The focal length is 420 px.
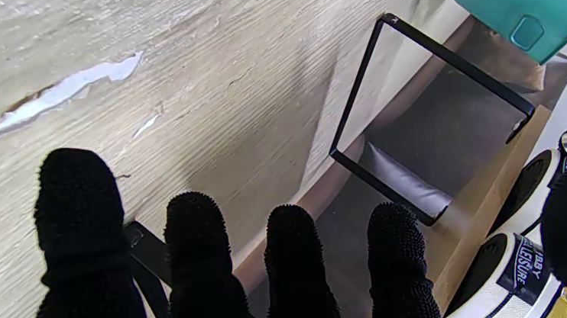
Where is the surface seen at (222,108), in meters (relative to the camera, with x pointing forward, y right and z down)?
(0.240, -0.034, -0.028)

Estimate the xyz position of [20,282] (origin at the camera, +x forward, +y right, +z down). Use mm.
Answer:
(179, -113, 53)

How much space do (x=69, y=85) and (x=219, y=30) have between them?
75mm

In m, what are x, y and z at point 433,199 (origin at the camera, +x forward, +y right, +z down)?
(0.546, 0.200, 0.054)

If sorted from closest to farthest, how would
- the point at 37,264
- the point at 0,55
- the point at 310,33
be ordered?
the point at 0,55, the point at 37,264, the point at 310,33

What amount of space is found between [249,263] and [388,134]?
0.279 metres

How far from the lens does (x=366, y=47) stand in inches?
15.66

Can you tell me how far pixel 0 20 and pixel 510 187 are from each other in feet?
0.953

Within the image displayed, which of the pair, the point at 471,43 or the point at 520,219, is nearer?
the point at 520,219

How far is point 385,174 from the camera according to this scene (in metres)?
0.567

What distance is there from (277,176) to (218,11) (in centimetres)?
23.5

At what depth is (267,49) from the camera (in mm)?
246

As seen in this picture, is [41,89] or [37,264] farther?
[37,264]

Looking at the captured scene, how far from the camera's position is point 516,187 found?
277 mm

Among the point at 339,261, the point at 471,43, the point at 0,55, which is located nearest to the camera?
the point at 0,55

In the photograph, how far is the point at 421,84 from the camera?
2.202 feet

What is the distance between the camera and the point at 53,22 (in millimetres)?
127

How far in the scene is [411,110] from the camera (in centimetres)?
64.2

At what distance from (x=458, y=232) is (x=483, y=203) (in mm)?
26

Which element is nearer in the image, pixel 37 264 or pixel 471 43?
pixel 37 264

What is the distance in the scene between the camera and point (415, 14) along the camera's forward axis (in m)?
0.472

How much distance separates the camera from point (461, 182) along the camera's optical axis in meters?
0.563

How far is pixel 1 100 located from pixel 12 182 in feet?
0.113
